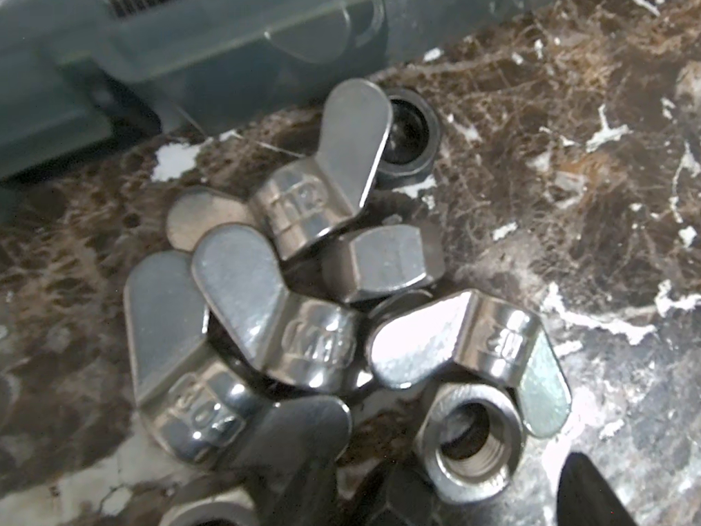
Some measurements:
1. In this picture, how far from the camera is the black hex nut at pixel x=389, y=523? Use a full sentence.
The depth of the black hex nut at pixel x=389, y=523 is 94 millimetres.
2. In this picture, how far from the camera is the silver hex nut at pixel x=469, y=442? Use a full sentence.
The depth of the silver hex nut at pixel x=469, y=442 is 113 millimetres.
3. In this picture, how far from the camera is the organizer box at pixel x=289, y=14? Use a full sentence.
The depth of the organizer box at pixel x=289, y=14 is 71 millimetres.
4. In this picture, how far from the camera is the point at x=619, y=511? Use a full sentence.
The depth of the point at x=619, y=511 is 72 millimetres.
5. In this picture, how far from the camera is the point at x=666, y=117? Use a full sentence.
The depth of the point at x=666, y=117 is 119 millimetres.
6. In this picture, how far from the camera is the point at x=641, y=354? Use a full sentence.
The depth of the point at x=641, y=354 is 116 millimetres.
